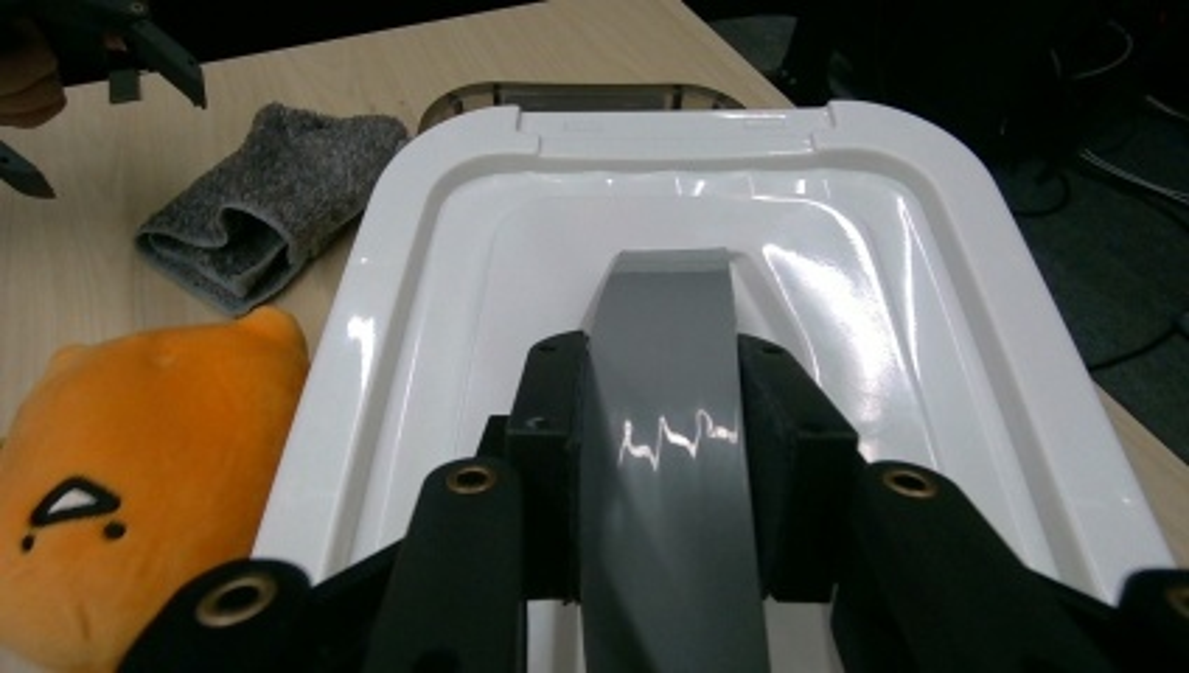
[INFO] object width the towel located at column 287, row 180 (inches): 3.3
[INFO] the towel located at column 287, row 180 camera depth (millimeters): 366
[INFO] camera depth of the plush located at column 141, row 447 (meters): 0.215
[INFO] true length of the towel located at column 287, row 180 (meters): 0.169
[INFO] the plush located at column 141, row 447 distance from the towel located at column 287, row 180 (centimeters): 20.3
